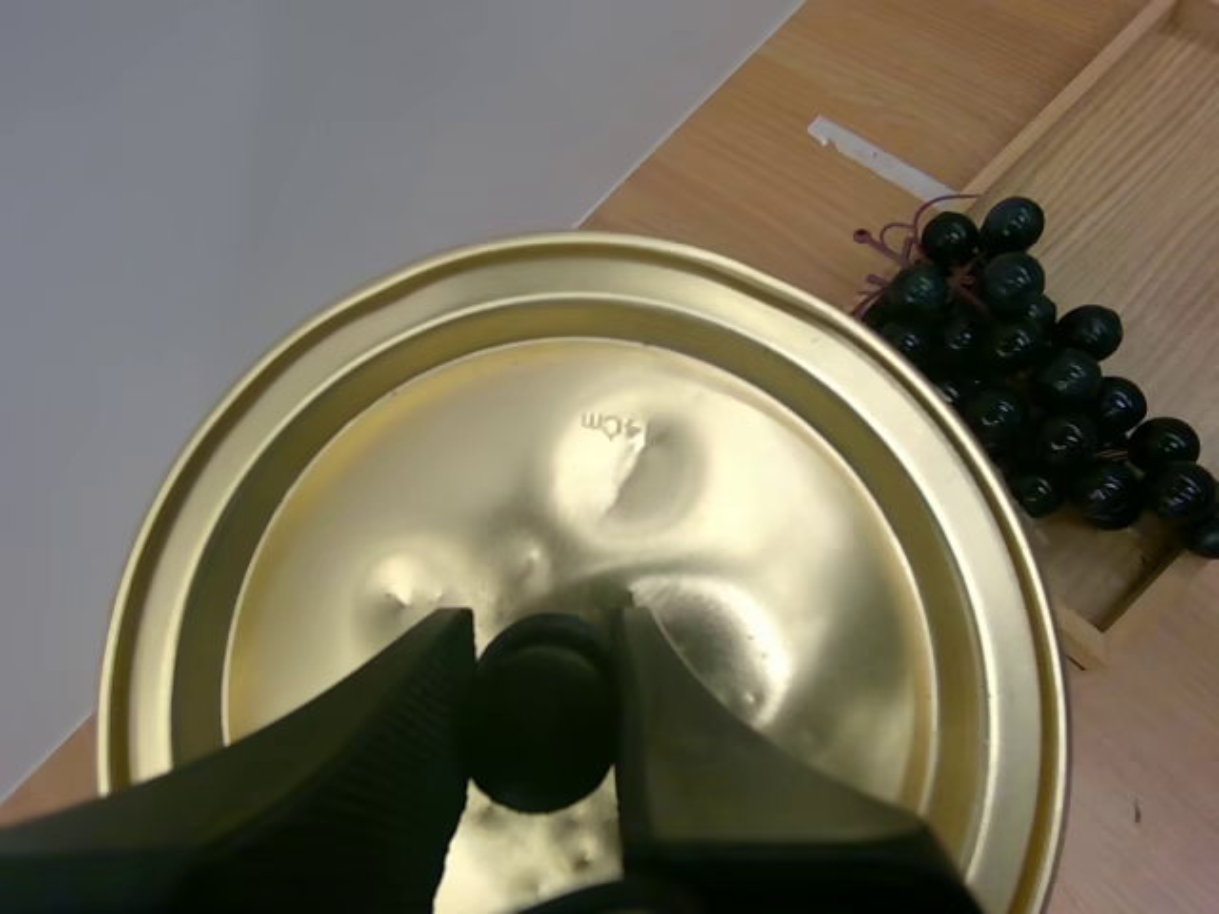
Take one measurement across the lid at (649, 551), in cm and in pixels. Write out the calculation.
Actual size: about 15.9 cm
Edges: (166, 484), (1045, 606)
Size in pixels = sqrt((1045 - 166)^2 + (606 - 484)^2) = 887 px
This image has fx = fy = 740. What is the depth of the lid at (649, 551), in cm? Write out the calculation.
Distance from the camera = focal length * actual size / size in pixels = 740 * 15.9 / 887 = 13.3 cm
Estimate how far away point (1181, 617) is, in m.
0.270
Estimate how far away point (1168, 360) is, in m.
0.291
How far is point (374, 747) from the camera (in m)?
0.081
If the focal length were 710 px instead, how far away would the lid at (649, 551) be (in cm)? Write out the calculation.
Distance from the camera = focal length * actual size / size in pixels = 710 * 15.9 / 887 = 12.7 cm
